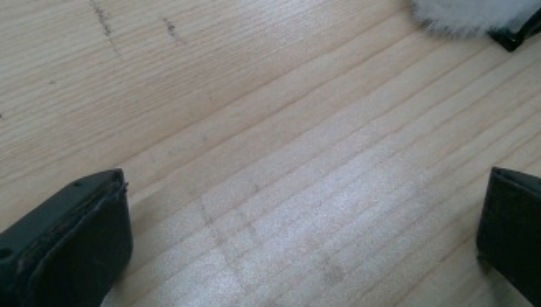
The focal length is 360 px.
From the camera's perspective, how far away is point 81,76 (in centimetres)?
12.5

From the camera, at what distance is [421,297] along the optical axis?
91mm

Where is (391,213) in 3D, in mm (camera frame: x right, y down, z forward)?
(34, 17, 101)

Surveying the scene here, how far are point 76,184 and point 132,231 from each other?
0.027 meters

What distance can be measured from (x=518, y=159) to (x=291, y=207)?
2.80 inches

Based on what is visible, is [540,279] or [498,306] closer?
[540,279]

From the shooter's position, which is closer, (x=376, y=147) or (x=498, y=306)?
(x=498, y=306)

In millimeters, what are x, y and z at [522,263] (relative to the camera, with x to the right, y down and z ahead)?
(52, 23, 73)

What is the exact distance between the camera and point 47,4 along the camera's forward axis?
0.140 m

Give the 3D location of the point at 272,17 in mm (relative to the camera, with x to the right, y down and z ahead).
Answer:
(1, -51, 137)

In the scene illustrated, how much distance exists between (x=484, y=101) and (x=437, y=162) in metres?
0.030

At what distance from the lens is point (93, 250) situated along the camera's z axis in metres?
0.070

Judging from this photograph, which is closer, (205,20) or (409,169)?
(409,169)

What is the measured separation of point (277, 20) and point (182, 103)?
1.93 inches

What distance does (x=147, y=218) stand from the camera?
0.101 meters

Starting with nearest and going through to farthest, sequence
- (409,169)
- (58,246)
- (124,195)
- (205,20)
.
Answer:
1. (58,246)
2. (124,195)
3. (409,169)
4. (205,20)

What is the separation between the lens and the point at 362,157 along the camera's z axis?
0.359 feet

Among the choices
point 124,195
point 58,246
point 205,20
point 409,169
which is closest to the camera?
point 58,246

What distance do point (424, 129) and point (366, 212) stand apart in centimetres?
3.5

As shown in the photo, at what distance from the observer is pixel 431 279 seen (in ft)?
0.306

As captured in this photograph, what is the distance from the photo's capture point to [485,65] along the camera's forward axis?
0.125 meters

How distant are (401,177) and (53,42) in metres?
0.131

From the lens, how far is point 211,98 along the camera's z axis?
120mm
